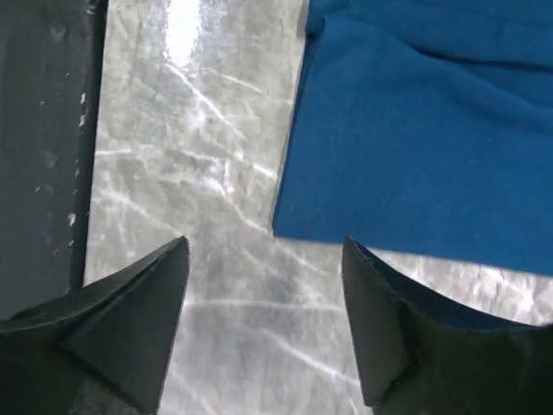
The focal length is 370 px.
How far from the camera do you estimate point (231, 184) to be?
19.9 cm

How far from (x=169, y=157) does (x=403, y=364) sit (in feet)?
0.51

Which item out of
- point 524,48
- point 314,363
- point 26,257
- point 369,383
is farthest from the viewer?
point 314,363

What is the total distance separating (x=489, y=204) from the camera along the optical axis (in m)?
0.21

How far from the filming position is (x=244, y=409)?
23.6 centimetres

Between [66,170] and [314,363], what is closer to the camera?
[66,170]

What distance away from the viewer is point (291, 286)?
216 mm

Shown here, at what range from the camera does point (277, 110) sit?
19.0 cm

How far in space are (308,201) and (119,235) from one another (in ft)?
0.34

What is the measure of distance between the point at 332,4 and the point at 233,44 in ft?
0.17

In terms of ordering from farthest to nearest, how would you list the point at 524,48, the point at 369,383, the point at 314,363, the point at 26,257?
1. the point at 314,363
2. the point at 26,257
3. the point at 524,48
4. the point at 369,383

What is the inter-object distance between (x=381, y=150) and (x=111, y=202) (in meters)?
0.14

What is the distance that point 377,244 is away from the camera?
0.21 metres

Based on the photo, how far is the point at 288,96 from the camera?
189 mm

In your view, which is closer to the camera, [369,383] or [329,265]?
[369,383]

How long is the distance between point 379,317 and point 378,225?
0.385 ft

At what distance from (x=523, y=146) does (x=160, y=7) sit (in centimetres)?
20.0

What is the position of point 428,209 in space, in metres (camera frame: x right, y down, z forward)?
(0.084, 0.001, 0.205)

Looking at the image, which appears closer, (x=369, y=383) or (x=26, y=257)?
(x=369, y=383)

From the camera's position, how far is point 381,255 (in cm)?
21.4

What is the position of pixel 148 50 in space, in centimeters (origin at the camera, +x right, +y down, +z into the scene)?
(-6.3, -7.7, 17.9)

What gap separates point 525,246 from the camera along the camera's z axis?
0.21 metres

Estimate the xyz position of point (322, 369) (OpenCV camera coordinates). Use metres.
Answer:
(0.029, 0.101, 0.232)
